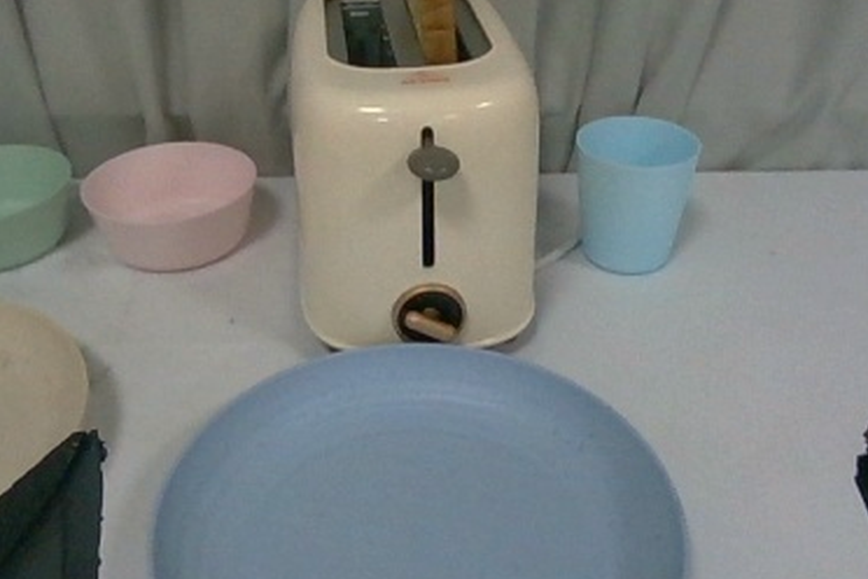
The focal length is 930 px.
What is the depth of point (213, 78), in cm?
67.1
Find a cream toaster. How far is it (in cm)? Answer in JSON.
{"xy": [416, 183], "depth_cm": 46.5}
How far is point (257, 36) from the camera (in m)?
0.653
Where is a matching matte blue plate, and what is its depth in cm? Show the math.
Position in the image: (416, 549)
Endpoints: (152, 557), (687, 557)
Size in pixels = 687 - 152 = 535 px
True size ≈ 22.0 cm
Depth = focal length · true size / size in pixels = 930 · 22.0 / 535 = 38.2 cm
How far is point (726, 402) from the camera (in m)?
0.498
